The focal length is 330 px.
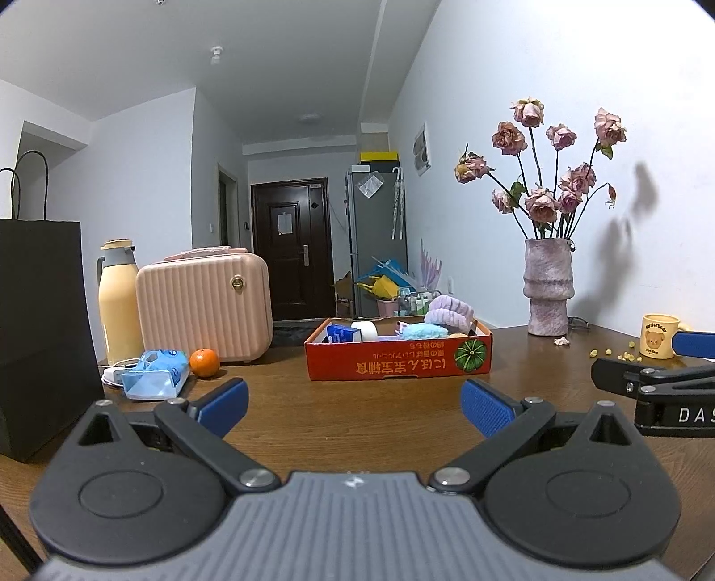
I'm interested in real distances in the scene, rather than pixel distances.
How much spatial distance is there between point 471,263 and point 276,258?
12.445 feet

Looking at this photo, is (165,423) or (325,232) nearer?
(165,423)

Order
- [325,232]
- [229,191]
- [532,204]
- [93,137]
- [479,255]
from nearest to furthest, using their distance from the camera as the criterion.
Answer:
[532,204] → [479,255] → [93,137] → [229,191] → [325,232]

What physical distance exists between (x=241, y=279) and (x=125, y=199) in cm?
291.6

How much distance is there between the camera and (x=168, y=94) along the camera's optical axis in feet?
8.17

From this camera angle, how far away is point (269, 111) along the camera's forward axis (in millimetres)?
3448

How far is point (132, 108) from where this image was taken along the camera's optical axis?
246.3 centimetres

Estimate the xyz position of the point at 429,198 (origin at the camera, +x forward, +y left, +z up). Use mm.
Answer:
(2430, -559, 765)

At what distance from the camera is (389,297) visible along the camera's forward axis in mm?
2898

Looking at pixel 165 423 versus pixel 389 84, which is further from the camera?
pixel 389 84

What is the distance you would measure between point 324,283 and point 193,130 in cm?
307.0

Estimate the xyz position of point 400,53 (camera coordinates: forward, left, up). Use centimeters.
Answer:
(220.1, -36.6, 201.7)

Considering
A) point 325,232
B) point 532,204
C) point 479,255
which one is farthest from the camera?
point 325,232

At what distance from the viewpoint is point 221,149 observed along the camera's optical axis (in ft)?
11.38

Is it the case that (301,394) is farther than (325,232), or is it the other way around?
(325,232)

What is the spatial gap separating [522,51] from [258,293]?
126.2 cm

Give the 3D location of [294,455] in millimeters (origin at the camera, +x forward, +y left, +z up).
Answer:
(355, 71, -182)

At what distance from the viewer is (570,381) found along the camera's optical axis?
466 millimetres

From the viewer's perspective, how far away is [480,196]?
1553 millimetres

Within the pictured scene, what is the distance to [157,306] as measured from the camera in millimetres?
655

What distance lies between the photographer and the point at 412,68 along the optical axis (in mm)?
2343

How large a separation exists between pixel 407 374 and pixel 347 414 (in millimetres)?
155

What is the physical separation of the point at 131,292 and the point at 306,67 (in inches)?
111.64
